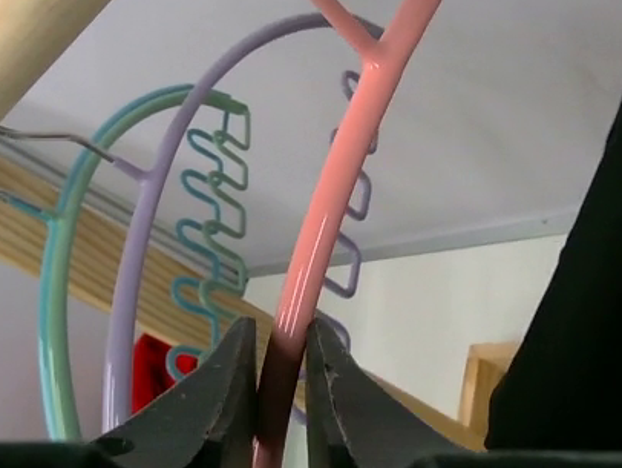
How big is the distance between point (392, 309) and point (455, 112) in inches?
12.28

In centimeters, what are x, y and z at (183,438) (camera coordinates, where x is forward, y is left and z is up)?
(7.7, 1.7, -2.6)

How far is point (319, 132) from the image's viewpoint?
677mm

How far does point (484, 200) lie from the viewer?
708mm

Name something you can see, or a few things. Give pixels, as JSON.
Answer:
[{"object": "lavender hanger", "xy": [124, 333]}]

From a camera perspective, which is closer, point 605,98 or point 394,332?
point 605,98

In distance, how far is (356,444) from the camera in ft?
0.246

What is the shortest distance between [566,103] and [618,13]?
104 mm

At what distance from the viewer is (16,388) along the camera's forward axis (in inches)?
35.22

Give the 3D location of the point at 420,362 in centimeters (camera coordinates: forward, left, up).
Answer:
(72.7, -13.3, -15.6)

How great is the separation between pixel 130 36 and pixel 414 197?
0.373 meters

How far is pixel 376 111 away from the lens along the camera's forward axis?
0.422ft

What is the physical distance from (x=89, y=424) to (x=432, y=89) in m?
0.771

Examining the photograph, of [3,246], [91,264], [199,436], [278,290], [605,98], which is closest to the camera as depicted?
[199,436]

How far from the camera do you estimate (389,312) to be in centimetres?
80.5

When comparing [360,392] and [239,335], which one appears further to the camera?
[239,335]

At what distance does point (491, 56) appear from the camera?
50.4 centimetres

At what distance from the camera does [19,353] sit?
904mm
